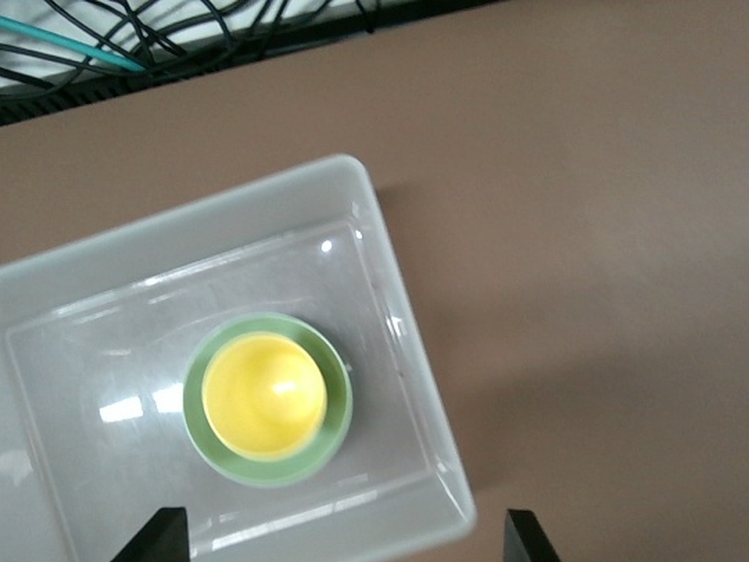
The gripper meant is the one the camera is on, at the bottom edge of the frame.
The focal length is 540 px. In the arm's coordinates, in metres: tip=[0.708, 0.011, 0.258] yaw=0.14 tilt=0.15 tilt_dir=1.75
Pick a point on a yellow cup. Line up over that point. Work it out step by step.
Yellow cup: pixel (262, 387)
Where the gripper would land: (370, 438)
Gap right in the picture ≈ -0.070 m
Gap up in the picture ≈ 0.042 m
Picture right, in the arm's axes = (cos(yaw), sin(yaw)) = (cos(0.14), sin(0.14)) = (0.990, 0.140)
Picture up, in the arm's axes = (-sin(yaw), cos(yaw)) = (-0.140, 0.990)
Move = gap right × picture right + gap up × picture up = -0.070 × (0.990, 0.140) + 0.042 × (-0.140, 0.990) = (-0.075, 0.032) m
Target = tip + move = (0.708, 0.011) + (-0.075, 0.032) = (0.633, 0.043) m
Distance to move = √((-0.075)² + 0.032²) = 0.082 m
Lined up before moving (within 0.02 m)? 0.082 ≥ 0.02, so no
